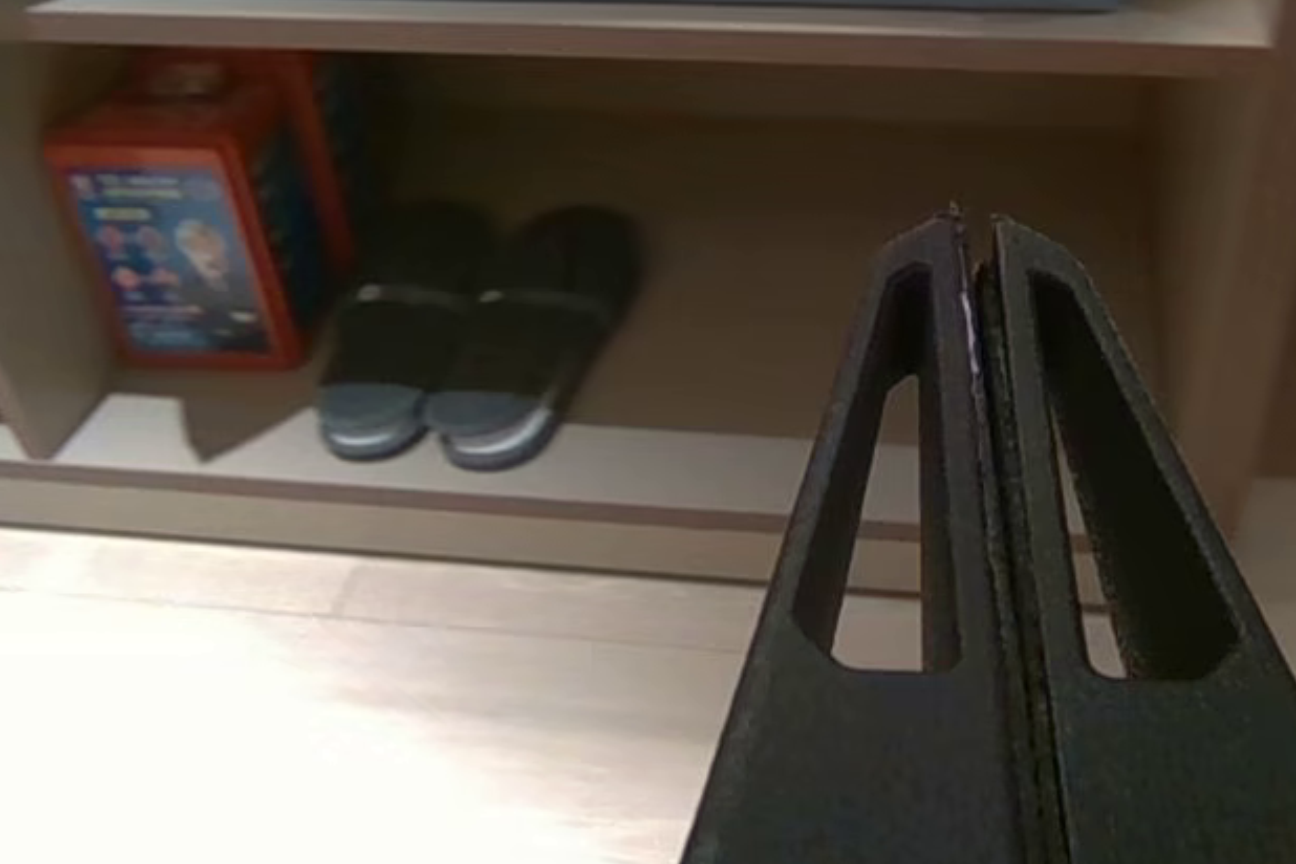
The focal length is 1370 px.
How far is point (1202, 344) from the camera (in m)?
0.793
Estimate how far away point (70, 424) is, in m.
0.983
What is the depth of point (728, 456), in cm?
95.6
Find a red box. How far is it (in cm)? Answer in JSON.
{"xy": [183, 179], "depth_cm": 92.9}
